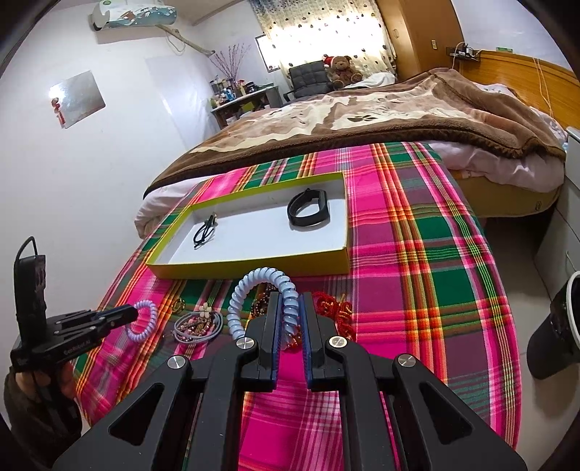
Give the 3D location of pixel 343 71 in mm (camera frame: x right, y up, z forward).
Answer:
(613, 1897, 1860)

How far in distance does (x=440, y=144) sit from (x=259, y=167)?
464mm

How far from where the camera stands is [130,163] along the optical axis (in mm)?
1309

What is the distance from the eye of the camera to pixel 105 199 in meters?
1.13

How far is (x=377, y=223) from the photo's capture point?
0.24 meters

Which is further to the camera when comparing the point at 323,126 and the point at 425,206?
the point at 323,126

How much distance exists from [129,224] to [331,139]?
1494 millimetres

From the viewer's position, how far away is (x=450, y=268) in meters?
0.17

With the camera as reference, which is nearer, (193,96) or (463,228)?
(463,228)

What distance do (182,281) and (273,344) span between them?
0.806 ft

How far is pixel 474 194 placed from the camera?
0.47 m

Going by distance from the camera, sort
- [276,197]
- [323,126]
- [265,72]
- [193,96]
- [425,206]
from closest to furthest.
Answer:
[425,206] < [276,197] < [323,126] < [193,96] < [265,72]

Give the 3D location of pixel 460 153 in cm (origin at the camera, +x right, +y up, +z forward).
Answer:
(44.4, 23.3, 41.0)

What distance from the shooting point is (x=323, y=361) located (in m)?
0.07

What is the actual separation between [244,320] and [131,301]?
224 millimetres

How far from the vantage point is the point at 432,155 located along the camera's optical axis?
30.7 cm

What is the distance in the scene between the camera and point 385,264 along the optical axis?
0.20 meters
